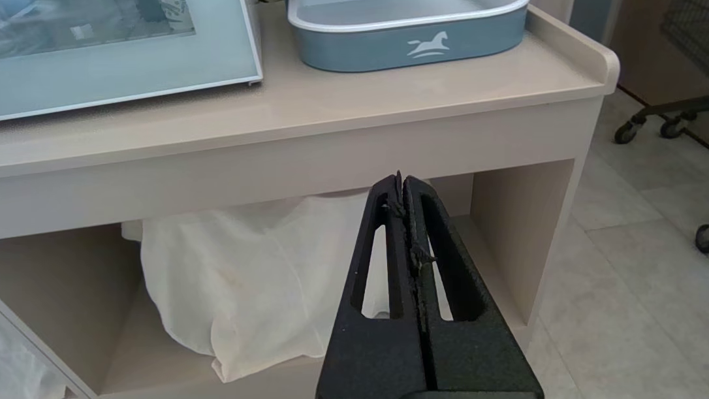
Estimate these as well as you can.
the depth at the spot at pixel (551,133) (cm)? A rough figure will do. 52cm.
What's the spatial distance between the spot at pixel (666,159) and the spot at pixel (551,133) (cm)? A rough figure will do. 158cm.
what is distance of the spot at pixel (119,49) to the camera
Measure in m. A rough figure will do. 0.49m.
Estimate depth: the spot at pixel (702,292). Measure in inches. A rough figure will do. 49in.
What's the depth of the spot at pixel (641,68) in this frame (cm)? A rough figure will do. 206cm.
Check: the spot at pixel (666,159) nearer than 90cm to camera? No.
